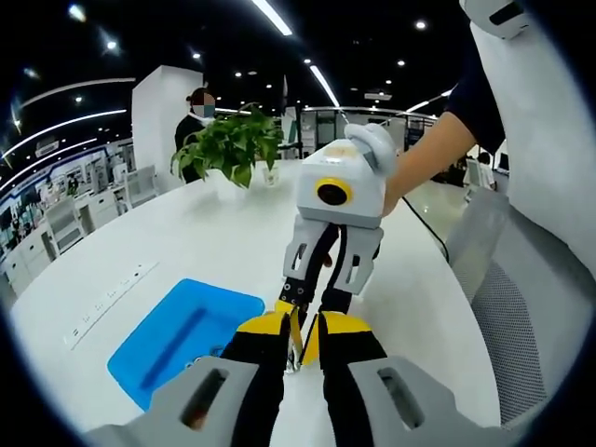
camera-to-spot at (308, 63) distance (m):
3.04
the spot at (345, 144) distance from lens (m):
0.14
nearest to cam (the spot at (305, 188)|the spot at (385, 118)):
spot at (305, 188)
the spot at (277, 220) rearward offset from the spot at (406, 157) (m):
0.29
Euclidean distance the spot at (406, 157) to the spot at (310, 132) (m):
5.64
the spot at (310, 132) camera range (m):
5.25
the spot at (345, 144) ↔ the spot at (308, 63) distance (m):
4.33
